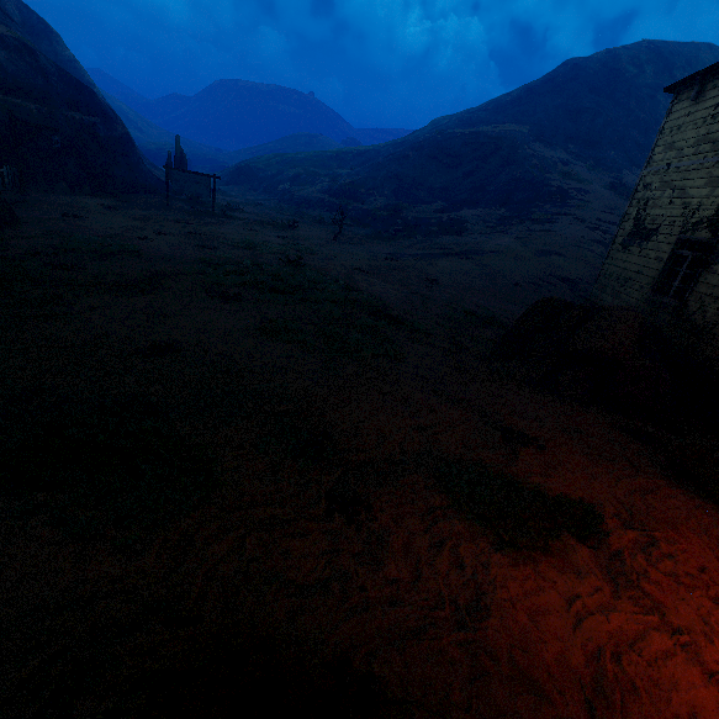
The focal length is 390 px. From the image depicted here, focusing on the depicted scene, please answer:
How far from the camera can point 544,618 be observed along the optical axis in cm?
327

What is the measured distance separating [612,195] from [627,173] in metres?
8.50

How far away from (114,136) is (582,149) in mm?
39531

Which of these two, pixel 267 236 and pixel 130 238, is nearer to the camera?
pixel 130 238

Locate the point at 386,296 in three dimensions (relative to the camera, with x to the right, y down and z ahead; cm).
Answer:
(87, -207, 1308)

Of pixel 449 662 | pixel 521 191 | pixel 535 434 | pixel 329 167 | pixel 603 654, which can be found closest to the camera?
pixel 449 662

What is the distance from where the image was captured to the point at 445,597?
3232 mm

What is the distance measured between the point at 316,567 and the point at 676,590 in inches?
139

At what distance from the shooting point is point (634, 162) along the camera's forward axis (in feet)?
122

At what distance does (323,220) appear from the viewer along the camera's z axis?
105 feet

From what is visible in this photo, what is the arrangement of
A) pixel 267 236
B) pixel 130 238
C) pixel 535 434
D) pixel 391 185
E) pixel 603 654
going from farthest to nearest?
pixel 391 185 > pixel 267 236 > pixel 130 238 > pixel 535 434 > pixel 603 654

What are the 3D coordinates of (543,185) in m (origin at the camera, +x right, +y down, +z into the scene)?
(14.18, -13.47, 31.15)

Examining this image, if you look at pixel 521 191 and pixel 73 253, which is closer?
pixel 73 253

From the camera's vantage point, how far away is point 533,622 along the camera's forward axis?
10.6 feet

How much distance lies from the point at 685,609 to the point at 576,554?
3.07ft

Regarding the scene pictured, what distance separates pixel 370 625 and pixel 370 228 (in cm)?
3194

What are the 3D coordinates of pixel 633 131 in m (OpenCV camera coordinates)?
(26.75, -22.35, 39.66)

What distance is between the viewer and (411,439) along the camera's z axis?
5.41 metres

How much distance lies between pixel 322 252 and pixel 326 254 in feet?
2.07

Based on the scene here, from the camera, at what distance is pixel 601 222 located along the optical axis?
25.1m

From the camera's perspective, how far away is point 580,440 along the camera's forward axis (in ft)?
20.6

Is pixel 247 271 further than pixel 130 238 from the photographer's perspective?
No

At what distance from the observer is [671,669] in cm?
305
